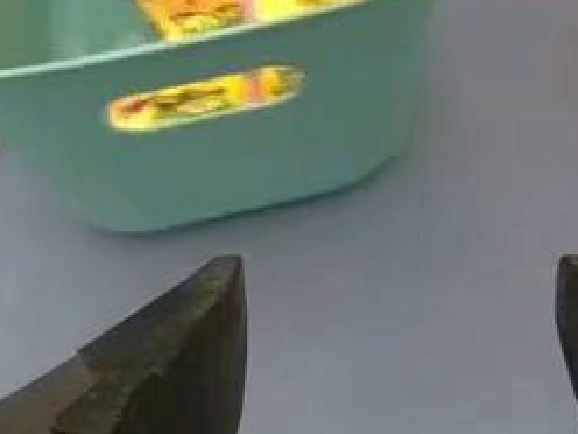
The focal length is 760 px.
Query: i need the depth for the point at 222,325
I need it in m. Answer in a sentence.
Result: The point at 222,325 appears at a camera distance of 0.089 meters.
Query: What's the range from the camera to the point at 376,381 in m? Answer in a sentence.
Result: The z-distance from the camera to the point at 376,381 is 0.271 meters.
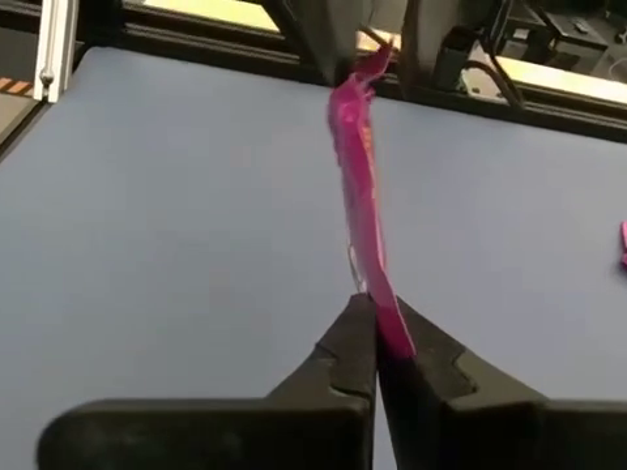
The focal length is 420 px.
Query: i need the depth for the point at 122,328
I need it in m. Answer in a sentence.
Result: The point at 122,328 appears at a camera distance of 0.245 meters.
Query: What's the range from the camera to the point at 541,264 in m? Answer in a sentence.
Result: The z-distance from the camera to the point at 541,264 is 0.332 meters.
